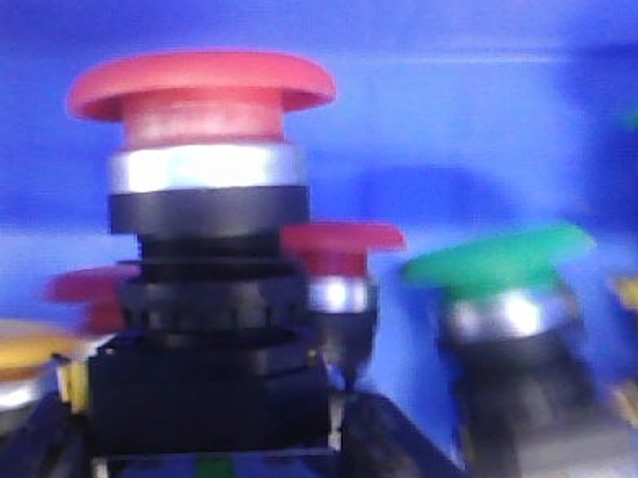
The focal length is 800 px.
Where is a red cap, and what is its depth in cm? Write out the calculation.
Pixel: (199, 95)
Endpoints: (67, 105), (334, 89)
Size in pixels = √((334 - 67)² + (105 - 89)²) = 267 px
True size ≈ 3.8 cm
Distance from the camera = focal length · true size / size in pixels = 800 · 3.8 / 267 = 11.4 cm
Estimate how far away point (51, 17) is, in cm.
17.8
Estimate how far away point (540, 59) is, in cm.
20.6
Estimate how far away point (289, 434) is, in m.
0.108
